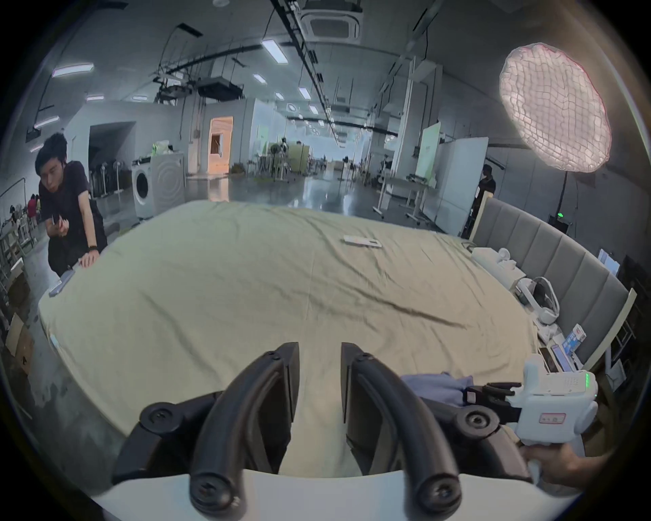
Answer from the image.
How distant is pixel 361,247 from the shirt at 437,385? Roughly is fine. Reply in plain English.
The actual distance between the shirt at 437,385 and pixel 361,247 is close to 56 cm.

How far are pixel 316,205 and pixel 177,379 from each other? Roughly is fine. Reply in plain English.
The estimated distance from pixel 177,379 to pixel 316,205 is 338 cm.

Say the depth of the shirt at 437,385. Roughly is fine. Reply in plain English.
The z-distance from the camera to the shirt at 437,385 is 22 cm.

